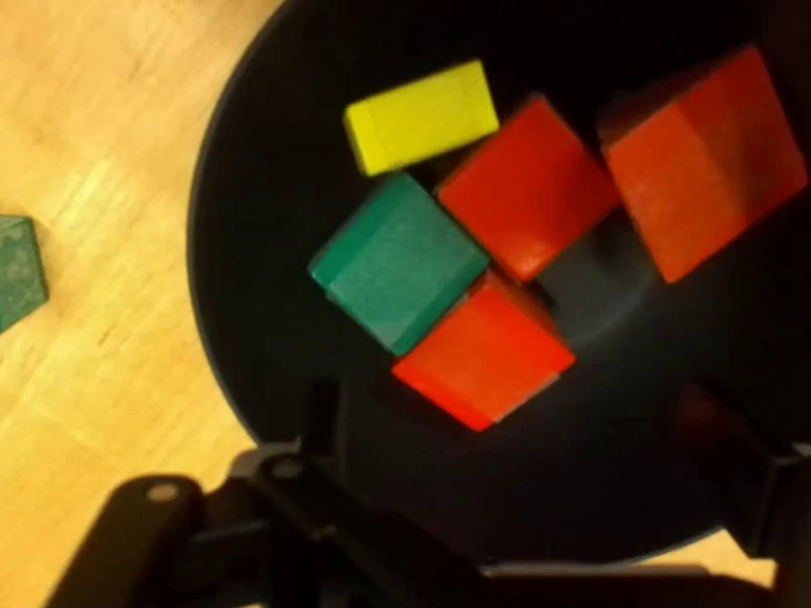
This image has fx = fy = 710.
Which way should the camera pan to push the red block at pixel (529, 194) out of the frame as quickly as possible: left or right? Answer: left
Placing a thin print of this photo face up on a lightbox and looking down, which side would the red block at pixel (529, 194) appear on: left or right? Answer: right
